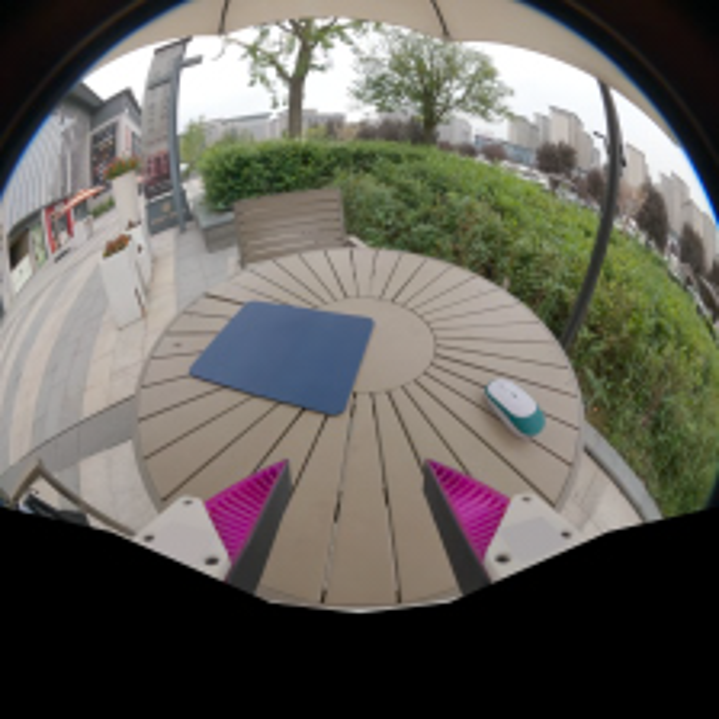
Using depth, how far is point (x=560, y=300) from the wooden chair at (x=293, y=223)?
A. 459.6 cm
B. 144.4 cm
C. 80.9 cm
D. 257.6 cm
B
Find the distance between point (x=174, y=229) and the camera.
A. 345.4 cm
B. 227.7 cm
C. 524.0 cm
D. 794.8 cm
A
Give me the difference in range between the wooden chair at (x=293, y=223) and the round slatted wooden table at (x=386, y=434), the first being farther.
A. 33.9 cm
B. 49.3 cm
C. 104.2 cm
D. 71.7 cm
D
